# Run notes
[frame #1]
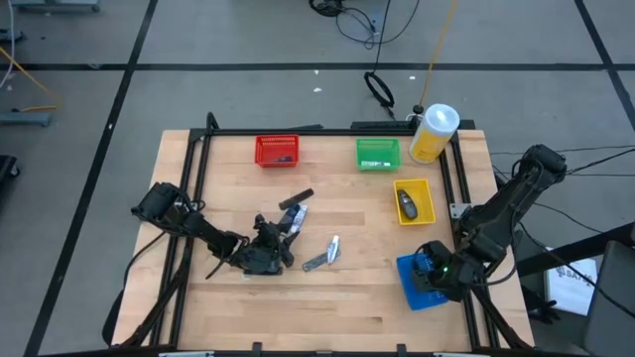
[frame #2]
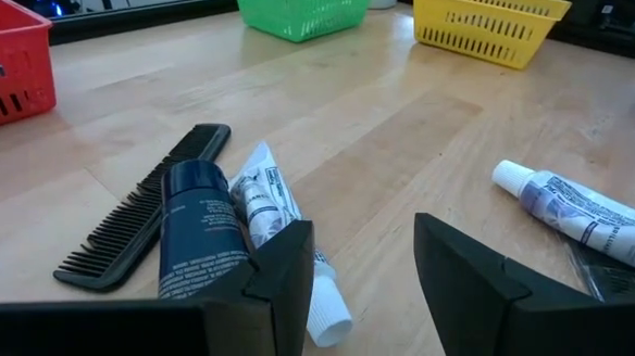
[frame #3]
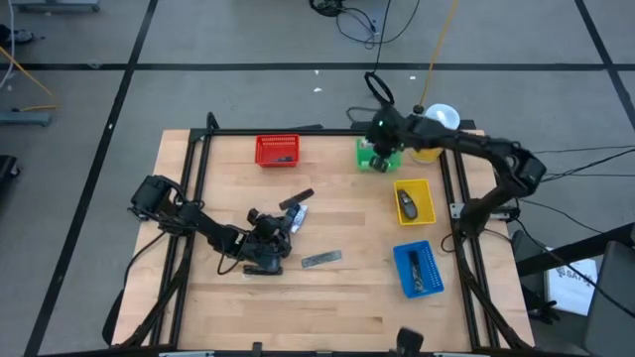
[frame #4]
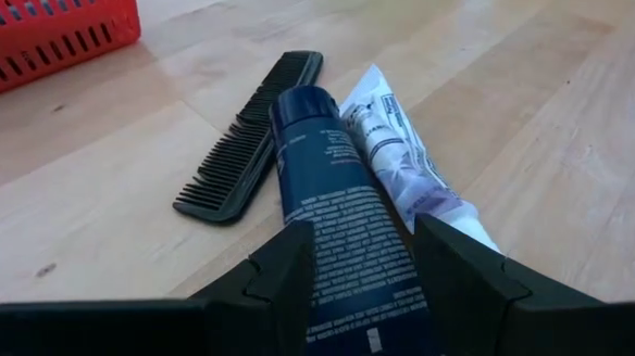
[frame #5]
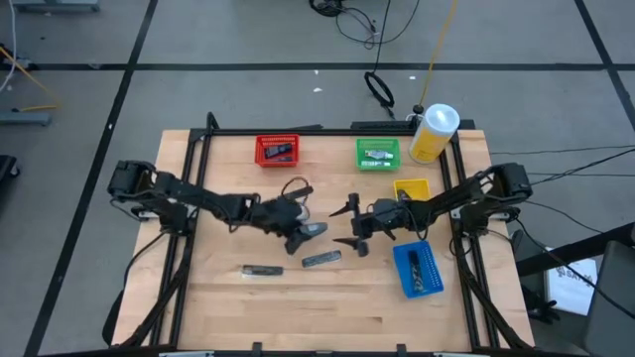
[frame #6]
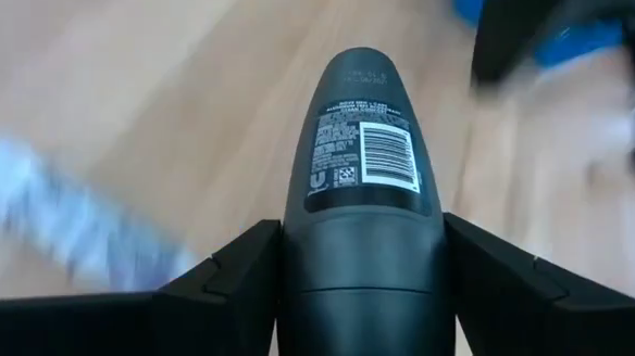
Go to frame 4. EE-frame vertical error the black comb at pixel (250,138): 12 millimetres up.
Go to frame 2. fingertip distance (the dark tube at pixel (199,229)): 65 millimetres.
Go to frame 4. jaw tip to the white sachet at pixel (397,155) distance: 29 millimetres.
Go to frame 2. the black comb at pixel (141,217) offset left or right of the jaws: 99 millimetres left.
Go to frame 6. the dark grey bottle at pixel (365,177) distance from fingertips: 27 millimetres.
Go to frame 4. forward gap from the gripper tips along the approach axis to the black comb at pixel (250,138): 59 millimetres.
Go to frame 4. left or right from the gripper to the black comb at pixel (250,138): Left.
